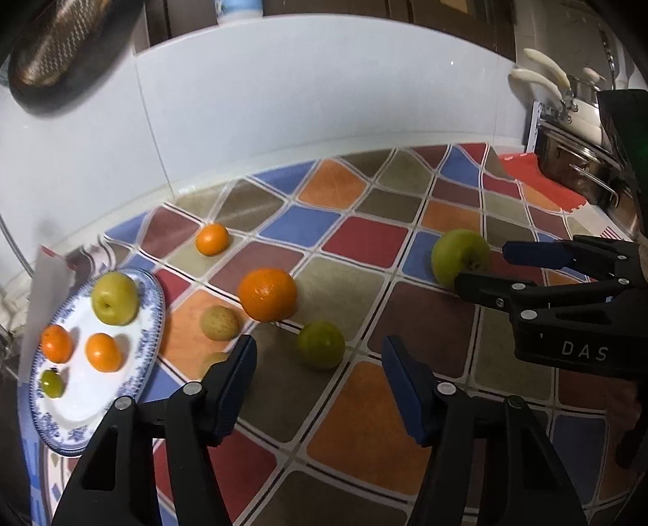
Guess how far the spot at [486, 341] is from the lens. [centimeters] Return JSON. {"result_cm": 14.6}
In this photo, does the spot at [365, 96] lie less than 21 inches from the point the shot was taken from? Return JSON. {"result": true}
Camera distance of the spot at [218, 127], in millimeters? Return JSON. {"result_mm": 257}
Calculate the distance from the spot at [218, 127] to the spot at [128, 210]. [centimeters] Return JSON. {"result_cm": 16.5}
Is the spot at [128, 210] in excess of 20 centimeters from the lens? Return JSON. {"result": true}
